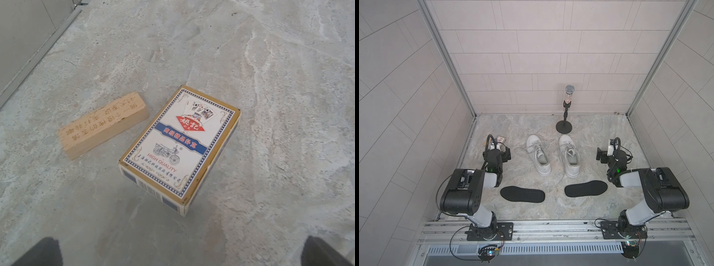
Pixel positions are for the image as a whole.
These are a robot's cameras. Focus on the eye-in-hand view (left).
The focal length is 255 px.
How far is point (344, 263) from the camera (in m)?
0.077
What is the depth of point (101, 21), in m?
0.349
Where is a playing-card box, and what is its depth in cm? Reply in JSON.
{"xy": [180, 149], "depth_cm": 19.0}
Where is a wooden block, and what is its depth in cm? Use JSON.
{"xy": [102, 123], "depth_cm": 21.9}
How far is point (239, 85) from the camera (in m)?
0.246
